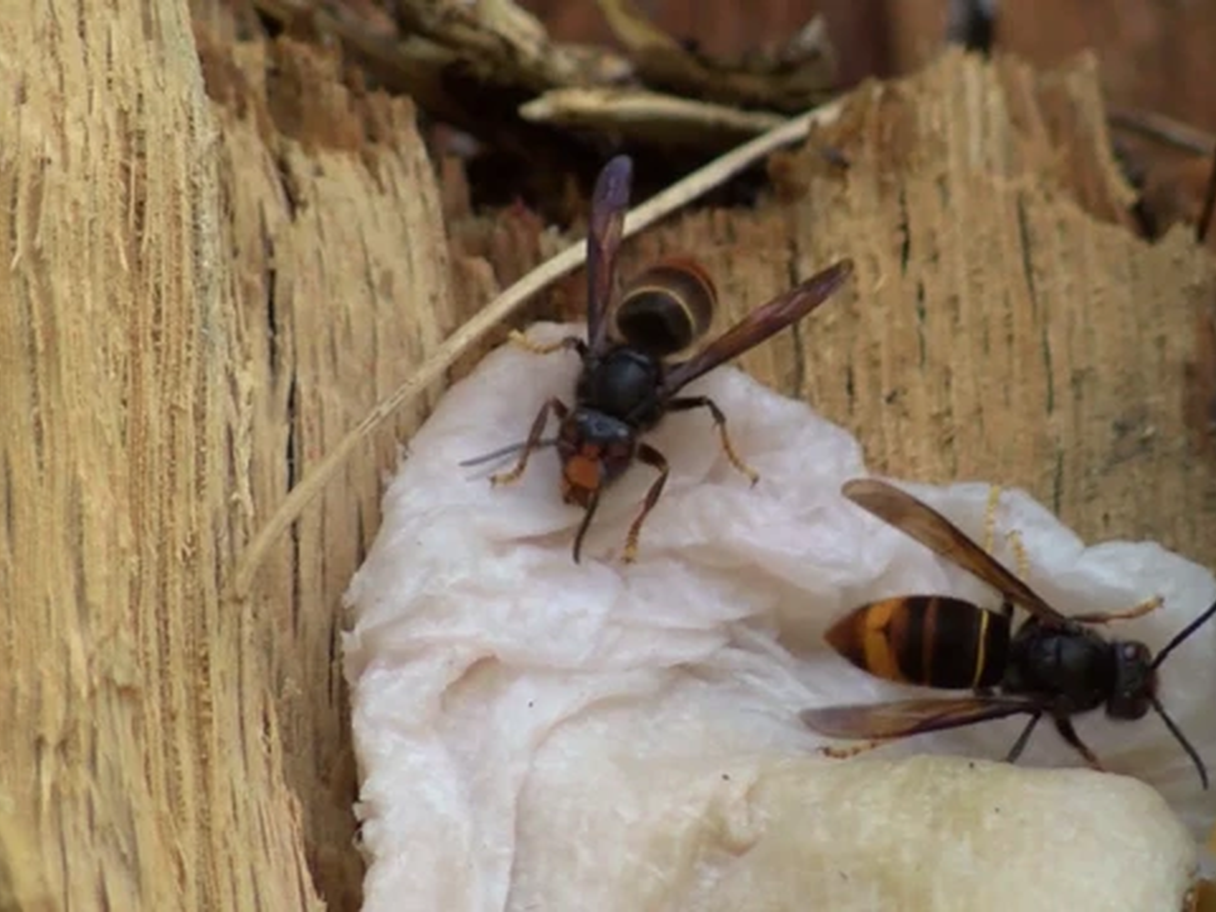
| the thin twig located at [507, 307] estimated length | 52 mm |
